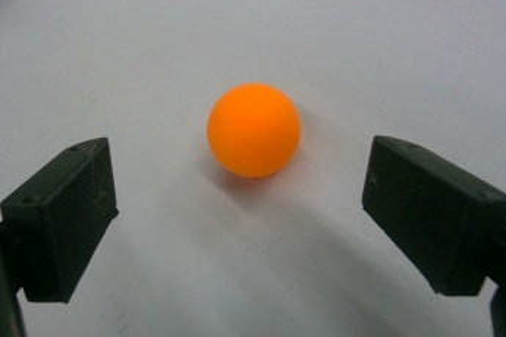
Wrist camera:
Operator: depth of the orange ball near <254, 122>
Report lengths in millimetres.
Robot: 124 millimetres
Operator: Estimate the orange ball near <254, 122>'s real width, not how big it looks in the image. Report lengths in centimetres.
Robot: 3.8 centimetres
